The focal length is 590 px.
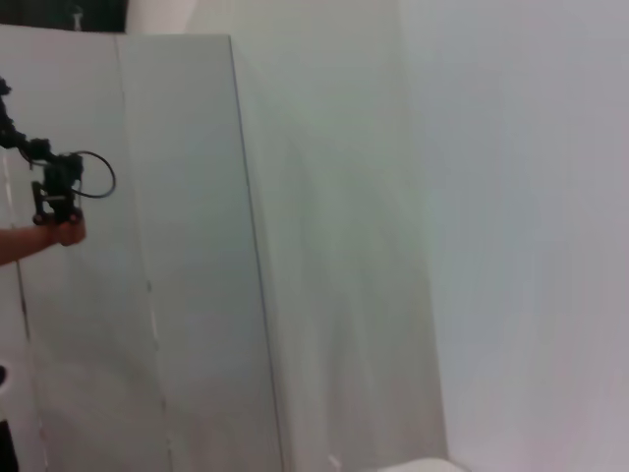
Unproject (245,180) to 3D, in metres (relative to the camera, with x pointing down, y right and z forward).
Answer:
(-0.158, -0.210, 1.641)

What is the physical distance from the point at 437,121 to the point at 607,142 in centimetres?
24.0

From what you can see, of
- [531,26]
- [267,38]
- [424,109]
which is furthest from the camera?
[267,38]

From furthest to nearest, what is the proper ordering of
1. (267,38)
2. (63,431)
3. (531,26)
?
(63,431) → (267,38) → (531,26)

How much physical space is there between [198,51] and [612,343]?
137.2cm

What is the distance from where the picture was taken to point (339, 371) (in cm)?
115.3

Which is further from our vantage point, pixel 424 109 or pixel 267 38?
pixel 267 38

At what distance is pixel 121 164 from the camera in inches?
61.75

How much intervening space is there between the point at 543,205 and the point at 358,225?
45.5cm

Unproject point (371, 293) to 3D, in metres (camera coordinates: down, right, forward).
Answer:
(0.091, 0.081, 0.961)

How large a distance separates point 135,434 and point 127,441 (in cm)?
2.8

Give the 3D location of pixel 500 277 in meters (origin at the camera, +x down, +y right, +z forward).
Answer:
(0.042, 0.187, 0.622)

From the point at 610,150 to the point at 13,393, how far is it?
1621mm

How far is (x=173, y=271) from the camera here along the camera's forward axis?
1.650 meters

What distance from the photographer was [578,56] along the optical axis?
47.0 centimetres

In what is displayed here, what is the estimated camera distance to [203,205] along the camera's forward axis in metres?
1.632

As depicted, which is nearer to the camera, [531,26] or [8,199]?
[531,26]

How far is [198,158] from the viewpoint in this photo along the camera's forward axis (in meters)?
1.613

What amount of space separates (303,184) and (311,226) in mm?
86

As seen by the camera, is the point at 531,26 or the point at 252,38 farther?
the point at 252,38

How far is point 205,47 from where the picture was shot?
1597 mm

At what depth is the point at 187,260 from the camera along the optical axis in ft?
5.402

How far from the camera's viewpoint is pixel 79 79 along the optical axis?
149.1cm
